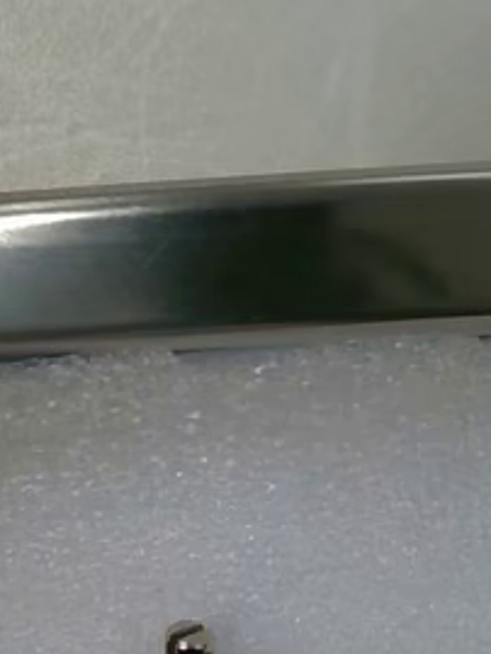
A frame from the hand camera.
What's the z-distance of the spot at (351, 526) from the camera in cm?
11.4
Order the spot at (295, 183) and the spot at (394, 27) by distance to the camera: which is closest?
spot at (295, 183)
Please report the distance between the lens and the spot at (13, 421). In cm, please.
11.0
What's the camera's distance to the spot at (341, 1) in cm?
10.7
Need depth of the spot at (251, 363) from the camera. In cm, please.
11.0
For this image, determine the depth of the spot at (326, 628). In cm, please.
11.6
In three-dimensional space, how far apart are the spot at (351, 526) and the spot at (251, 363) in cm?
2.4
